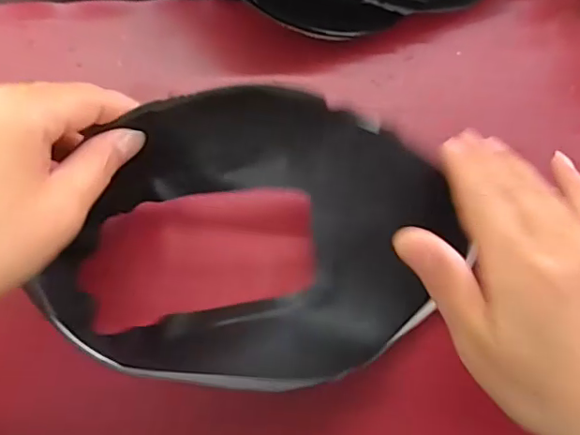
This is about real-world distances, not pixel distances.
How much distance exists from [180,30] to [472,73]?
7.22 inches

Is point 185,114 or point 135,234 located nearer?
point 185,114

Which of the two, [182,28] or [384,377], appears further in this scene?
[182,28]

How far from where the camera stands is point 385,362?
281 millimetres

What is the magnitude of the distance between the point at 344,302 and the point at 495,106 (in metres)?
0.156

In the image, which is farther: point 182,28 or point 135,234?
point 182,28

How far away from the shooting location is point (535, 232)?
0.210m

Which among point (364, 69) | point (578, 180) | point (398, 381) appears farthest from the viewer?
point (364, 69)

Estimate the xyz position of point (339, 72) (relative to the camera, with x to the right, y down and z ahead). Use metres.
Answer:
(0.031, -0.090, 0.322)

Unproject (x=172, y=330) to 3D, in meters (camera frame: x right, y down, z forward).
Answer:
(-0.059, 0.057, 0.269)

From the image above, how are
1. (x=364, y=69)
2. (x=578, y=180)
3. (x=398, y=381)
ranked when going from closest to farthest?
(x=578, y=180), (x=398, y=381), (x=364, y=69)

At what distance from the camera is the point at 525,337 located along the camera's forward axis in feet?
0.648

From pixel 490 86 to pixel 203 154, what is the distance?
0.598 ft

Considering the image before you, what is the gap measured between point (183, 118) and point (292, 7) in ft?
0.379

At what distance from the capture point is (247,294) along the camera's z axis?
0.294 m

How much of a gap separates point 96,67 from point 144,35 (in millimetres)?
35

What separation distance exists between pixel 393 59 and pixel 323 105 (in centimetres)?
9.0

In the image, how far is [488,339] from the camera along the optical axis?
205mm

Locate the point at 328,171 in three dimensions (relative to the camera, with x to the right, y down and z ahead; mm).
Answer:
(20, -24, 271)

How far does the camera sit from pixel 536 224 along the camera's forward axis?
0.214m

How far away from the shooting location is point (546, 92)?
0.315 m

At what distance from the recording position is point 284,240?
30.0 centimetres

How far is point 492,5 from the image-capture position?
1.068ft
